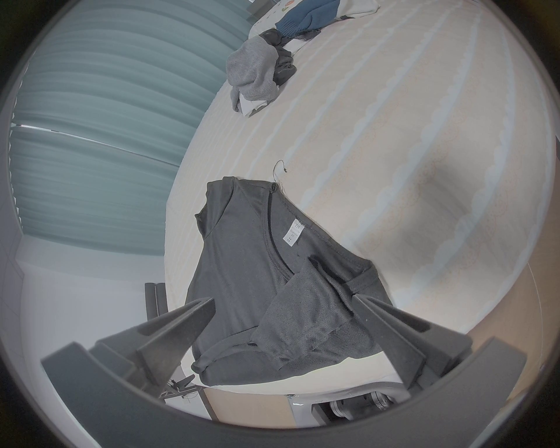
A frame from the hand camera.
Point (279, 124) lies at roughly 26.5 cm from the camera.
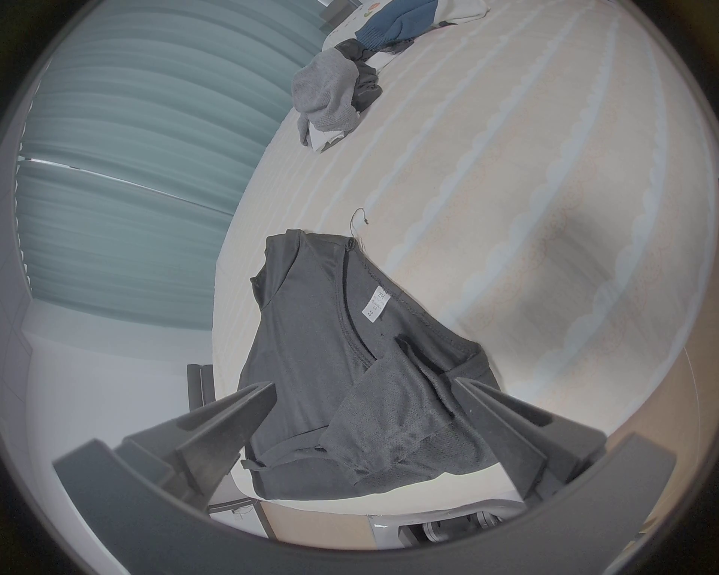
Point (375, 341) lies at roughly 18.6 cm from the camera.
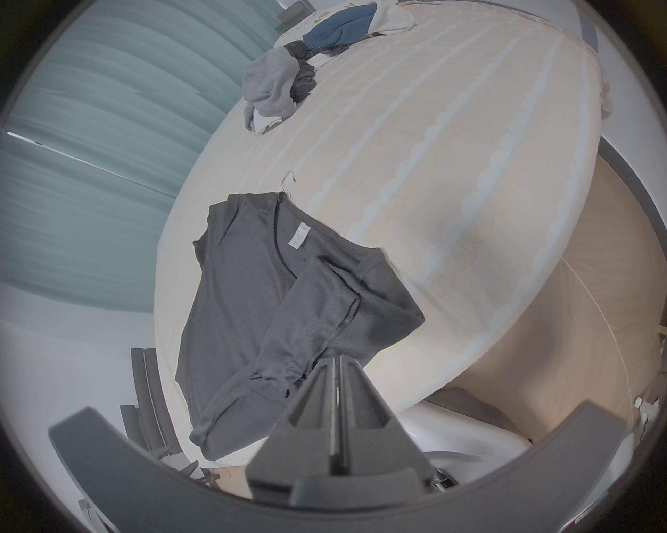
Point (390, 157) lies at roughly 18.1 cm from the camera.
